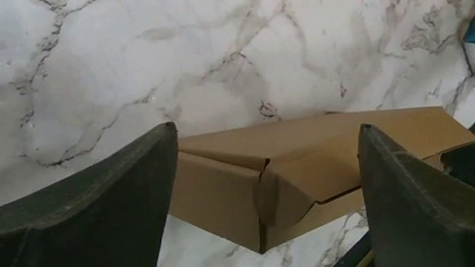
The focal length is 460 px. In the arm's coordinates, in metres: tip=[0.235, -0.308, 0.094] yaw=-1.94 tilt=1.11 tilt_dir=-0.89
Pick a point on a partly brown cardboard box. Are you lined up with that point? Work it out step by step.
Partly brown cardboard box: at (265, 183)
Going straight down, the gripper lands at: (146, 122)
Offset right in the picture: about -0.005 m, ignoring height (the point only appears right of the landing spot because of the viewpoint)
Offset up in the picture: about -0.014 m
Picture right, in the arm's axes = (cos(yaw), sin(yaw)) = (cos(-1.94), sin(-1.94)) = (-0.361, -0.933)
Picture up, in the arm's axes = (-sin(yaw), cos(yaw)) = (0.933, -0.361)
Move = offset right * picture right + offset up * picture up = -0.005 * (-0.361, -0.933) + (-0.014) * (0.933, -0.361) = (-0.011, 0.010) m
Target = tip + move = (0.235, -0.308) + (-0.011, 0.010) = (0.224, -0.298) m
Length of the move = sqrt((-0.011)^2 + 0.010^2) = 0.015 m
Lined up (within 0.02 m)? 0.015 < 0.02, so yes
